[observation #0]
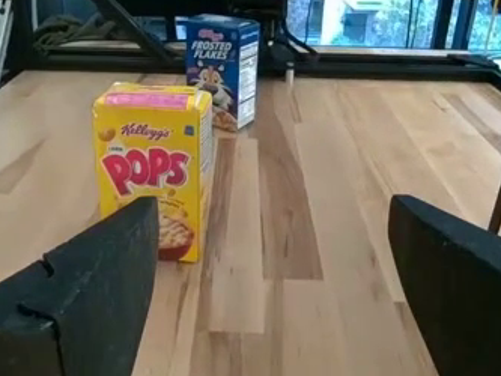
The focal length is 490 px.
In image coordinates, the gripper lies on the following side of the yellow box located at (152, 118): right.
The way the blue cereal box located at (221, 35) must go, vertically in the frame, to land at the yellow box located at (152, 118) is down.
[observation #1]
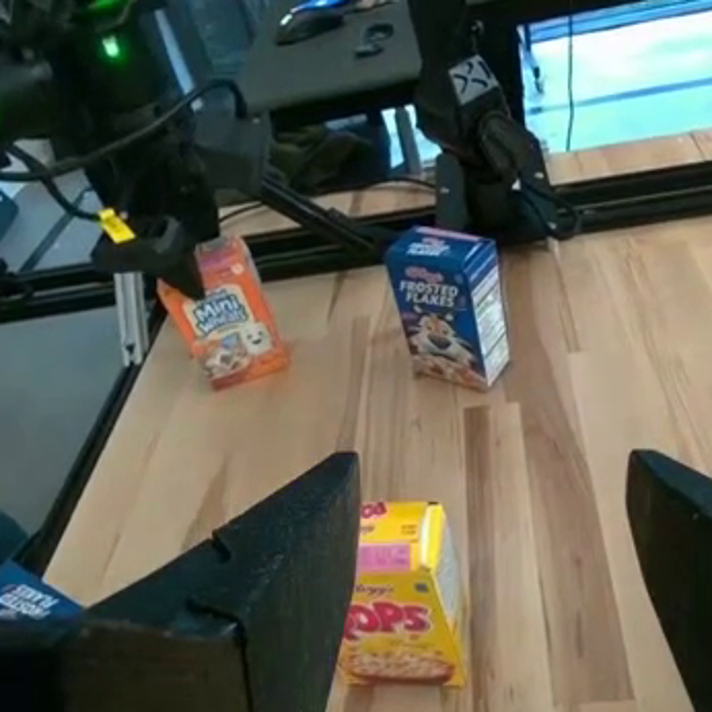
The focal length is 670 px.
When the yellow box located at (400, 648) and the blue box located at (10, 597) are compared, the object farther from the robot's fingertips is the blue box.
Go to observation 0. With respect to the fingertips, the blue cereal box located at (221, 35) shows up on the left side of the frame.
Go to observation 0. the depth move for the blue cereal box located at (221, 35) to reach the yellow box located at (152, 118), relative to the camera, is closer
